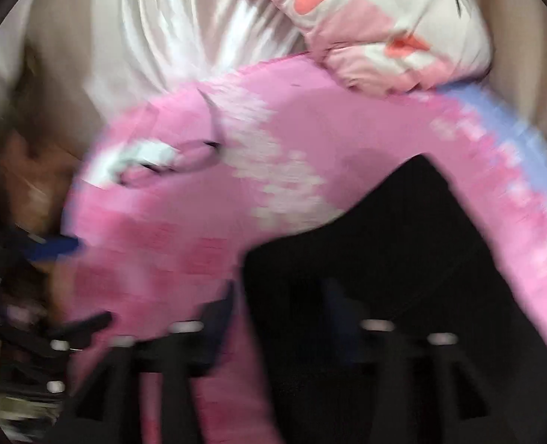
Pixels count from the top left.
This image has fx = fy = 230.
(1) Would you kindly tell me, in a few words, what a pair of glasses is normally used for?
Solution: Helping someone see clearly.
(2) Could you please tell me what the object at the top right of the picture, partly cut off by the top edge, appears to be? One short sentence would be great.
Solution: It appears to be a pillow with a pale, pink and orange pattern.
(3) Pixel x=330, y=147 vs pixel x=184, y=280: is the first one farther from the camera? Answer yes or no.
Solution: Yes
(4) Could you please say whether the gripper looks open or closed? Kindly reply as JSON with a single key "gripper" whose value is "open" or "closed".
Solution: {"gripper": "open"}
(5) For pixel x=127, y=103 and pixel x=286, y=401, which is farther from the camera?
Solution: pixel x=127, y=103
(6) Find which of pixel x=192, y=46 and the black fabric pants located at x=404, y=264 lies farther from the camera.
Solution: pixel x=192, y=46
